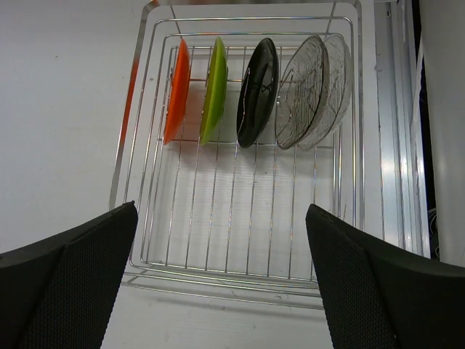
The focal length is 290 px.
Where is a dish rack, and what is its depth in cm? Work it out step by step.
Pixel: (221, 206)
Endpoints: (237, 17), (237, 299)
Size in the image = 299 - 17 = 282 px
Physical size ~ 48.3 cm
Distance = focal length * physical size / size in the image = 290 * 48.3 / 282 = 49.7 cm
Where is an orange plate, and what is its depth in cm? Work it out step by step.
Pixel: (176, 109)
Endpoints: (171, 140), (186, 46)
Size in the image = sqrt((186 - 171)**2 + (140 - 46)**2) = 95 px
Physical size ~ 12.4 cm
Distance = focal length * physical size / size in the image = 290 * 12.4 / 95 = 37.9 cm
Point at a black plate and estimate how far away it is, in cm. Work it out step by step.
Pixel: (259, 90)
Endpoints: (247, 146), (269, 38)
Size in the image = sqrt((269 - 247)**2 + (146 - 38)**2) = 110 px
Physical size ~ 14.0 cm
Distance = focal length * physical size / size in the image = 290 * 14.0 / 110 = 36.9 cm
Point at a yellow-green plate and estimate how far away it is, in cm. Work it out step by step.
Pixel: (213, 105)
Endpoints: (208, 141), (223, 43)
Size in the image = sqrt((223 - 208)**2 + (141 - 43)**2) = 99 px
Physical size ~ 12.5 cm
Distance = focal length * physical size / size in the image = 290 * 12.5 / 99 = 36.6 cm
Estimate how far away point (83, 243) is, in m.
0.096
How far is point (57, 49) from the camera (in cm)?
55.3
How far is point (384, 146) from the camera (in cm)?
45.1
